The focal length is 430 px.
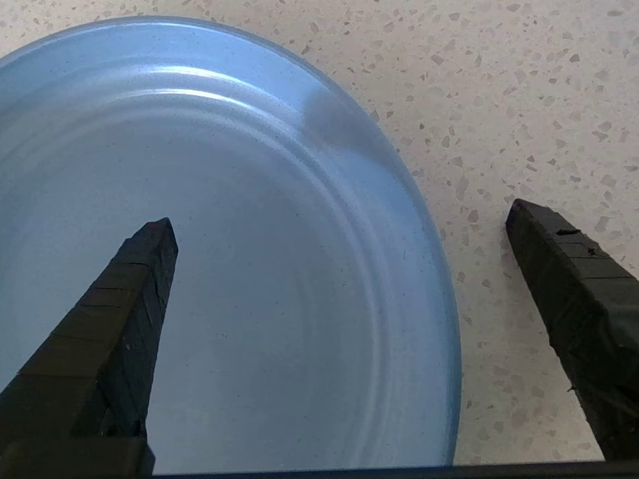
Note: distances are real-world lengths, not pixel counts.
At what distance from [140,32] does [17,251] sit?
9.0 centimetres

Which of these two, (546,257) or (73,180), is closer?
(546,257)

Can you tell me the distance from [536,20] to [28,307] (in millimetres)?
197

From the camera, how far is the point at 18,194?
15.1cm

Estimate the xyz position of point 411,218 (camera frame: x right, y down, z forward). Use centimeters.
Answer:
(2.4, -0.5, 11.4)

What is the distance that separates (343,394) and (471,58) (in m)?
0.112

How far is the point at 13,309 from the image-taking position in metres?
0.151

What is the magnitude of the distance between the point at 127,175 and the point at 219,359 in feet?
0.236

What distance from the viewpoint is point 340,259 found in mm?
130

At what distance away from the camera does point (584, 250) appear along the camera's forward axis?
0.309 ft

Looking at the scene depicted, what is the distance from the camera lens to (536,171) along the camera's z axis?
0.131 m

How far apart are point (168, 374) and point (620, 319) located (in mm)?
124

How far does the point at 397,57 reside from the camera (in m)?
0.144

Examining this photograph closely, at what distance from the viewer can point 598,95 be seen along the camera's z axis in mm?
130

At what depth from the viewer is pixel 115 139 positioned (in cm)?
15.0

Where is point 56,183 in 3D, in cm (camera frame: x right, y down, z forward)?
(-9.5, -2.0, 15.2)

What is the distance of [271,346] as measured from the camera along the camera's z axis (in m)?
0.132

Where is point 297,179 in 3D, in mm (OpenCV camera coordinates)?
(-7, -19, 135)

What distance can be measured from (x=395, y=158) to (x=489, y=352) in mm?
62
